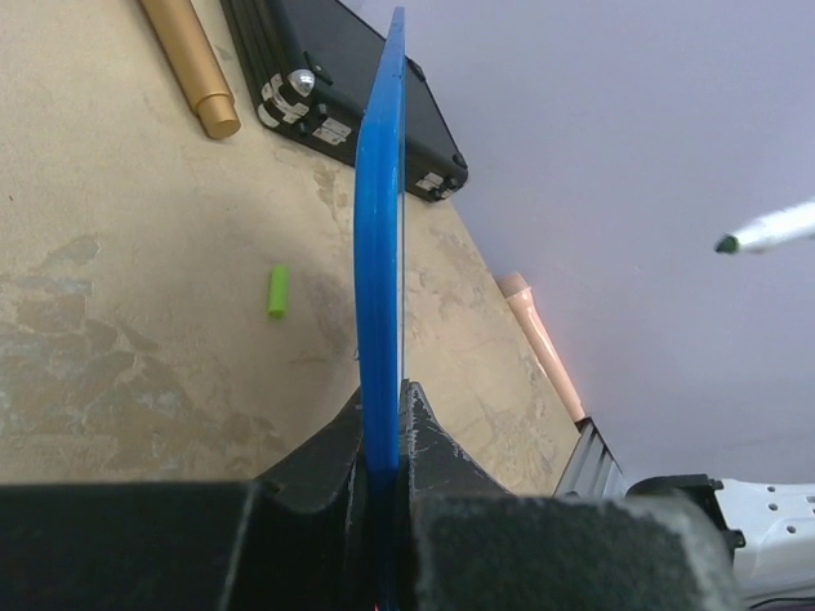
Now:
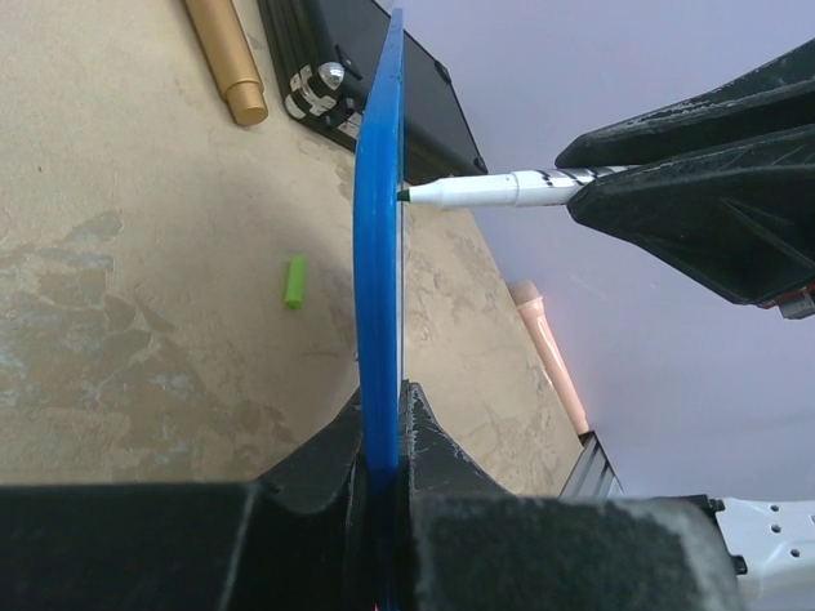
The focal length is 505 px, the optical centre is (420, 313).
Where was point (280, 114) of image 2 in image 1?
[253, 124]
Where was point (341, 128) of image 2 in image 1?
[316, 134]
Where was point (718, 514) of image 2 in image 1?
[718, 493]
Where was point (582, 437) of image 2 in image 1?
[578, 424]
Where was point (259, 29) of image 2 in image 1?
[228, 39]
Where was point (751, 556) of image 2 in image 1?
[749, 530]
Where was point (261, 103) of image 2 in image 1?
[232, 115]
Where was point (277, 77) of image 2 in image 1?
[249, 88]
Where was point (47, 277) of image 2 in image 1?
[25, 306]
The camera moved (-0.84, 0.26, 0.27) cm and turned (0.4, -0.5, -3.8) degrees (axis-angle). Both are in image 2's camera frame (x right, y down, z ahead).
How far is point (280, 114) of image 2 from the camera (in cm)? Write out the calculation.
Match in image 1: (253, 124)
Lens distortion: small
Without the rotation = (253, 124) rotated by (-0.4, 0.5, 3.8) degrees = (271, 118)
Disparity in x = 271 − 280 = -9 px, too small to triangulate
Estimated depth ≈ 43.4 cm
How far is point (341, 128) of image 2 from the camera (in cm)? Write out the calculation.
Match in image 1: (316, 134)
Lens distortion: small
Without the rotation = (316, 134) rotated by (-0.4, 0.5, 3.8) degrees = (333, 132)
Disparity in x = 333 − 341 = -8 px, too small to triangulate
Estimated depth ≈ 46.8 cm
